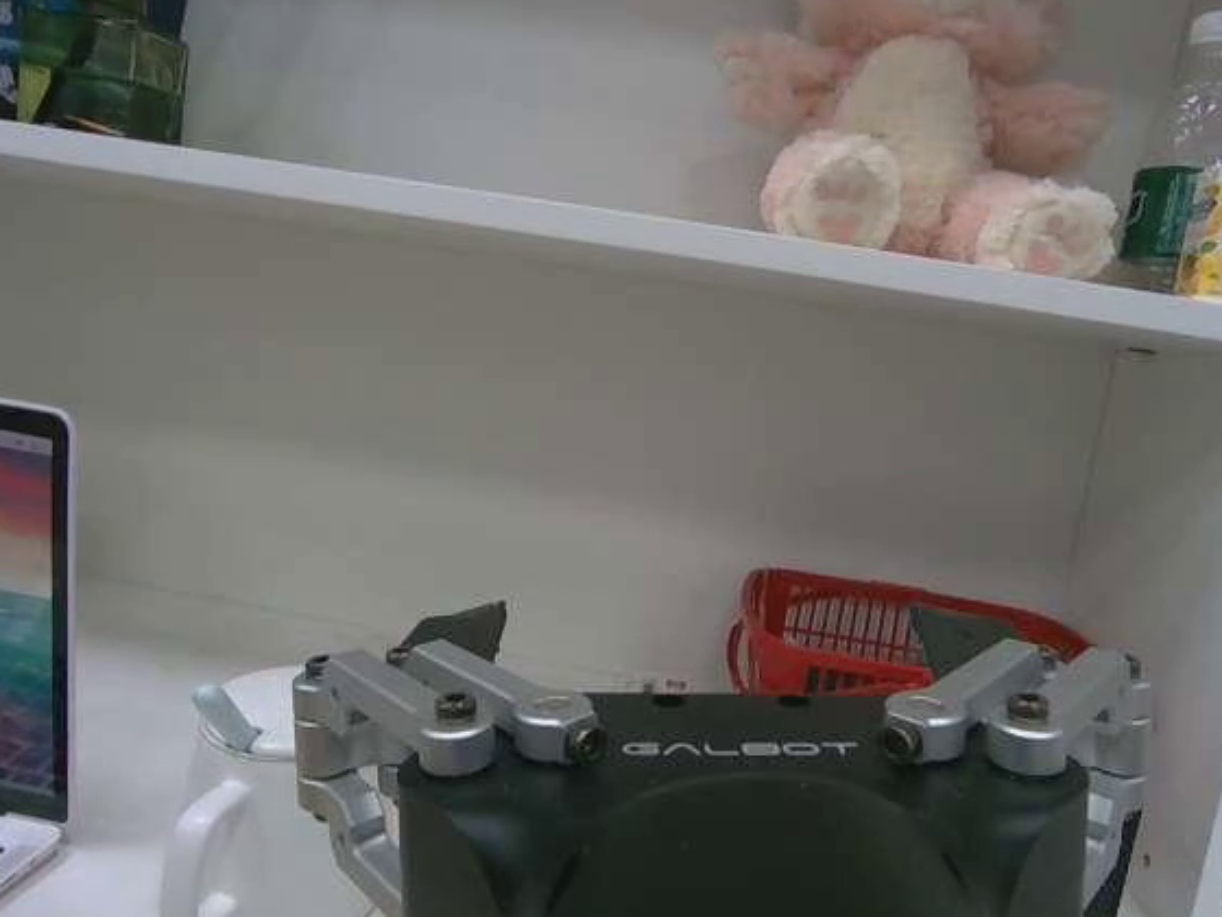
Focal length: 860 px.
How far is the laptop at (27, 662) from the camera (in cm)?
39.1
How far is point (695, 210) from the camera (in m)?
0.665
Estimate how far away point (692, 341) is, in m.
0.677
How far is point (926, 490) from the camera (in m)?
0.676
